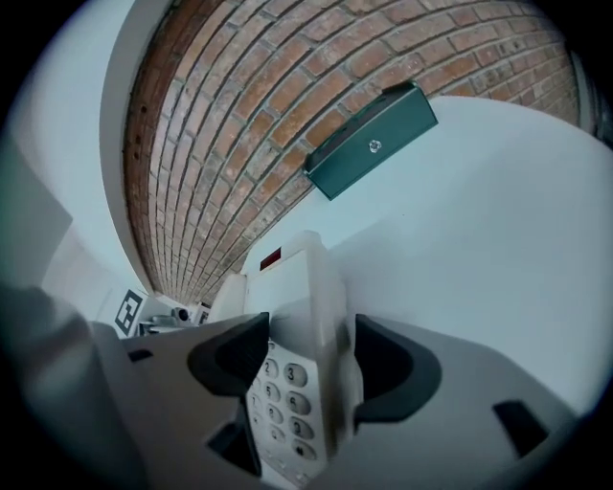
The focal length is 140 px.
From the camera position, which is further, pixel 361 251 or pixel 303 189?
pixel 303 189

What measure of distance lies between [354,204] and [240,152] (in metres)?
0.342

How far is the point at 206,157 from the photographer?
341 millimetres

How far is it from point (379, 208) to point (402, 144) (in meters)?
0.130

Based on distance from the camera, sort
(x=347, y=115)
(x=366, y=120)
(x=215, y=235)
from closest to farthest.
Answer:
1. (x=366, y=120)
2. (x=347, y=115)
3. (x=215, y=235)

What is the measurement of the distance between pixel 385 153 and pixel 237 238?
594 mm

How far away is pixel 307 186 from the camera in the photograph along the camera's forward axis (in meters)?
0.403

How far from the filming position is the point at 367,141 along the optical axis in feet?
0.628

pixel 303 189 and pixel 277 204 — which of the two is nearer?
pixel 303 189

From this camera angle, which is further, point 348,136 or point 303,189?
point 303,189

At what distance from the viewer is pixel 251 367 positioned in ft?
0.218

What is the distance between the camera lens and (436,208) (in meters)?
0.121

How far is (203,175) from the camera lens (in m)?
0.383

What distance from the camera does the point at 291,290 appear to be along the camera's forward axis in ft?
0.311

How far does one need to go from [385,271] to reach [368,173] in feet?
0.601

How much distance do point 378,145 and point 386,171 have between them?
4.5 cm

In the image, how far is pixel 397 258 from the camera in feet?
0.441

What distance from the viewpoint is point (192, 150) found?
1.057 feet

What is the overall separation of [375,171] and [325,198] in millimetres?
124

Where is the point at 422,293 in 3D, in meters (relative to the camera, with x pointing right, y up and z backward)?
(0.096, -0.040, -0.101)

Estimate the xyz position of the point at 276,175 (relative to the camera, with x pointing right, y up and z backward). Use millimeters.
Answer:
(-93, 202, -384)

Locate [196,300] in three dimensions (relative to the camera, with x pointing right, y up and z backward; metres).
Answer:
(-1.296, -0.620, -1.378)

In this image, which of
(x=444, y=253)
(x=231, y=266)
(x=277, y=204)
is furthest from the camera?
(x=231, y=266)
